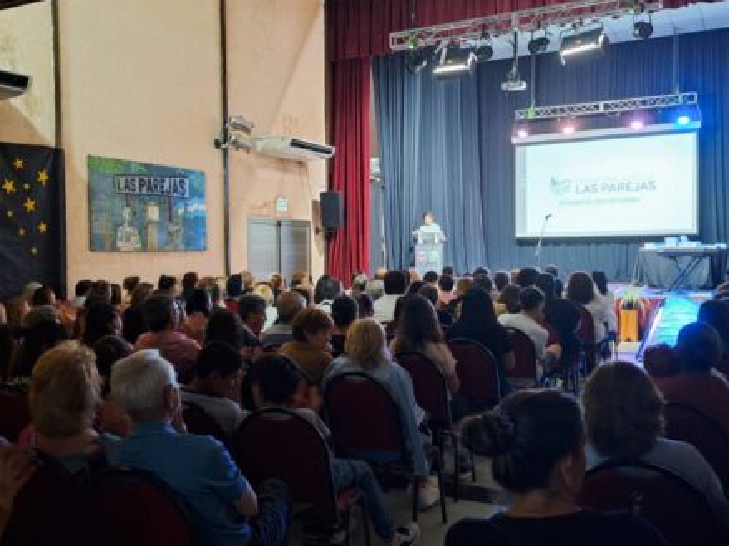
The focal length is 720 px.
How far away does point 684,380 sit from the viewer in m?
2.91

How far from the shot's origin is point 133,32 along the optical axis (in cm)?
892

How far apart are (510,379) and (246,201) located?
6.93 metres

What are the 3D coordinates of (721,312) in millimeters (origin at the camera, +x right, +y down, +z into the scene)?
(1790, 202, 3770)

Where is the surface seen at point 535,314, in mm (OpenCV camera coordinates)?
(1197, 293, 5169)

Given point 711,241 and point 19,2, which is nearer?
point 19,2

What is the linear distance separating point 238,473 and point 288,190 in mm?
10286

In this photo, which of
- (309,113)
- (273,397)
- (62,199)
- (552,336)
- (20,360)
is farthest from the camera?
(309,113)

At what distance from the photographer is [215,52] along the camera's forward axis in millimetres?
10341

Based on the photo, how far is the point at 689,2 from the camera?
33.6ft

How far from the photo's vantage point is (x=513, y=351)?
4823 mm

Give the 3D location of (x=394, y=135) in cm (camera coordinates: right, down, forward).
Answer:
(61, -290, 1524)

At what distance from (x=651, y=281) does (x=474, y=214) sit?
3.63 metres

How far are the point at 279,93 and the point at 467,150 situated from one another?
4.80m

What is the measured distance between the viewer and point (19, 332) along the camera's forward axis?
3.93m

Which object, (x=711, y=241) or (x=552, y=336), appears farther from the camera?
(x=711, y=241)

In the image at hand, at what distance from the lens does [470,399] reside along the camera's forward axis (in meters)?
4.36

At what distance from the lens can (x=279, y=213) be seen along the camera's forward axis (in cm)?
1187

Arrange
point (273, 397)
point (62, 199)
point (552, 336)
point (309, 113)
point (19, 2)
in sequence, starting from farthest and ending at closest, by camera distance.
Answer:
1. point (309, 113)
2. point (62, 199)
3. point (552, 336)
4. point (19, 2)
5. point (273, 397)

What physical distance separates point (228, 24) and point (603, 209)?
24.3 feet

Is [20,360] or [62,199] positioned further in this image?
[62,199]

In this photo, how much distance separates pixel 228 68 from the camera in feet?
34.6

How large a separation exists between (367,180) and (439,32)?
10.4 ft
